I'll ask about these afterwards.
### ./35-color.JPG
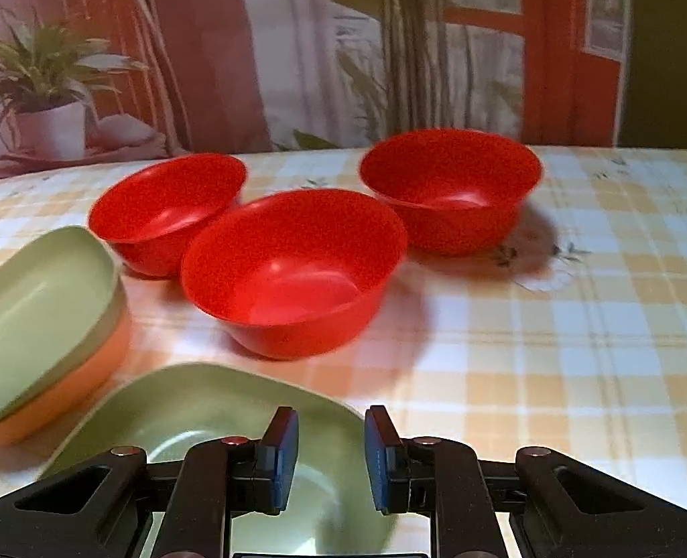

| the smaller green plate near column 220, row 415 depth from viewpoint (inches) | 8.9 |
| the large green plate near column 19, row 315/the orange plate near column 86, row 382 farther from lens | large green plate |
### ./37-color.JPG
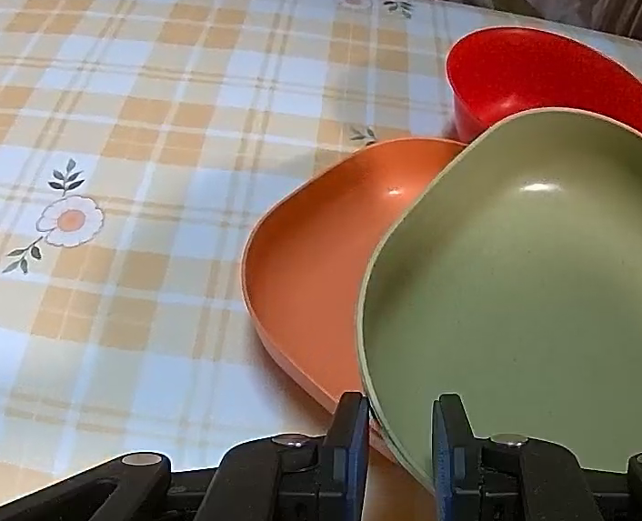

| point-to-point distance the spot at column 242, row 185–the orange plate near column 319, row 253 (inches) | 2.5 |
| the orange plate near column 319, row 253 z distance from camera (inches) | 11.4 |
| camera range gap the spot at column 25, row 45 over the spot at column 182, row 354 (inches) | 4.8 |
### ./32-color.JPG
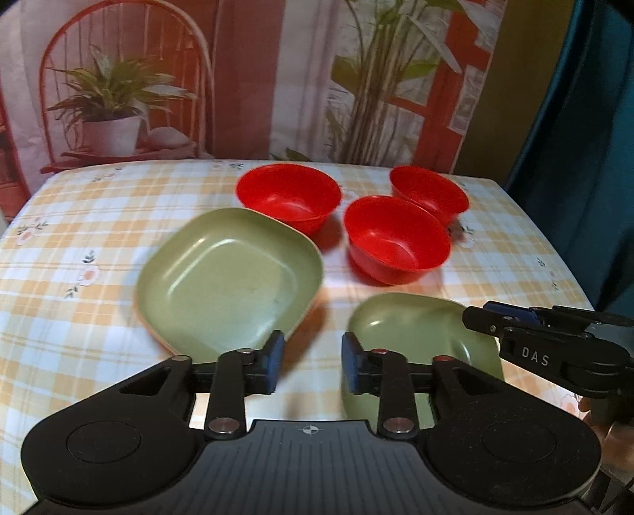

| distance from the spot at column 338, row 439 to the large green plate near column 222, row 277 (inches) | 9.4 |
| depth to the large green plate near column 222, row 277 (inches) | 10.8 |
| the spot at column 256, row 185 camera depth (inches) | 13.7 |
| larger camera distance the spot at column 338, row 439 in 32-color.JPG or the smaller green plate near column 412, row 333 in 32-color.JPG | smaller green plate near column 412, row 333 in 32-color.JPG |
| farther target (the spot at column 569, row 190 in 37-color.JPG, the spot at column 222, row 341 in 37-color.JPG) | spot at column 222, row 341 in 37-color.JPG |
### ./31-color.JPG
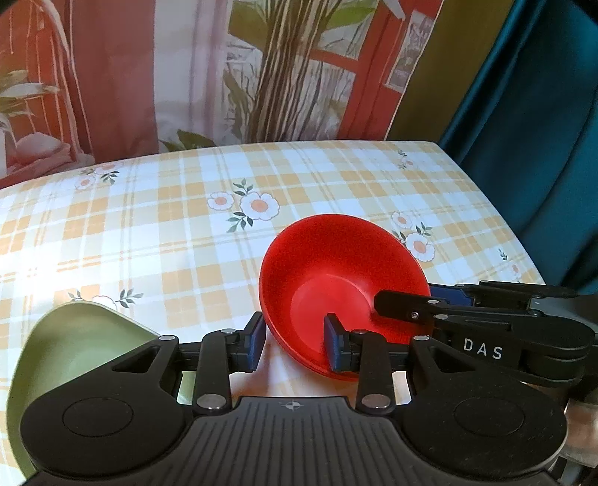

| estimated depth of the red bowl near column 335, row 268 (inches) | 8.7 |
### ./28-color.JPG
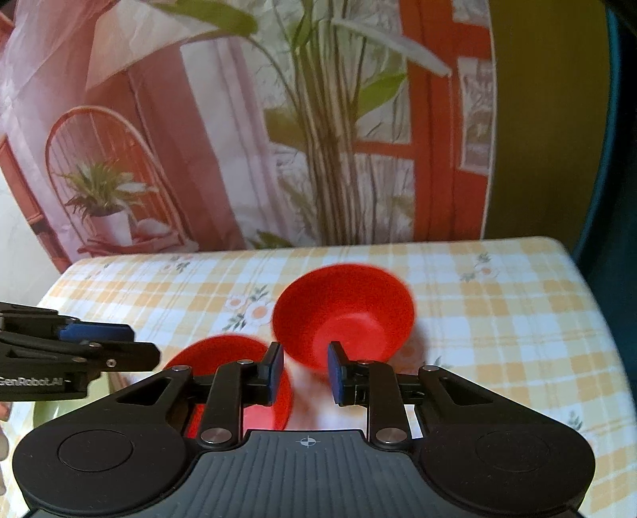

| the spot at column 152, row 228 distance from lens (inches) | 22.1 |
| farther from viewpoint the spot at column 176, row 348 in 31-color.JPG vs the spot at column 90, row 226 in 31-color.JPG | spot at column 90, row 226 in 31-color.JPG |
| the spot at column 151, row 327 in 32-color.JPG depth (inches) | 8.1 |
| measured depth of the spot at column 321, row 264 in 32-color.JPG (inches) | 10.0 |
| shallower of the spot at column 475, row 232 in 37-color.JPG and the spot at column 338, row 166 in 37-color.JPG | spot at column 475, row 232 in 37-color.JPG |
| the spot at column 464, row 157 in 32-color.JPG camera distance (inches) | 22.8 |
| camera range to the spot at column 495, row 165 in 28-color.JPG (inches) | 12.5 |
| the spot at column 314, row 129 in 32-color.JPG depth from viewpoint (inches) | 20.9 |
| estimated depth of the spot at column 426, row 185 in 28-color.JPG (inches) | 14.4 |
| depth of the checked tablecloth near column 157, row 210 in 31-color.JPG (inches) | 10.0 |
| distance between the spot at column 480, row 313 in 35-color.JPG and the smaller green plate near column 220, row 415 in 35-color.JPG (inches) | 6.0 |
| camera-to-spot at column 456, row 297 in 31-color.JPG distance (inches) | 6.9 |
